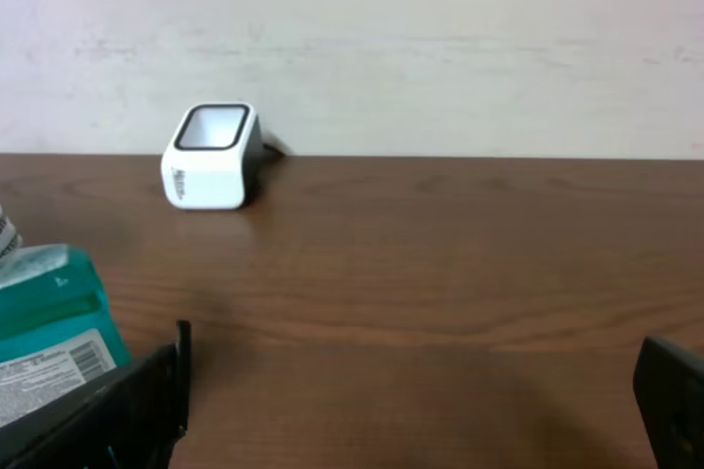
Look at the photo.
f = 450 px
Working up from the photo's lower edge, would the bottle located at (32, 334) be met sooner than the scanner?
Yes.
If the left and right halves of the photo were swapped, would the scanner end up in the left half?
No.
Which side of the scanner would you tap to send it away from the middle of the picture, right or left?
Right.
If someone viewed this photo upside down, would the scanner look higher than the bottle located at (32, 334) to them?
No.
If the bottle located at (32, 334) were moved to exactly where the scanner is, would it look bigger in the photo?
No.
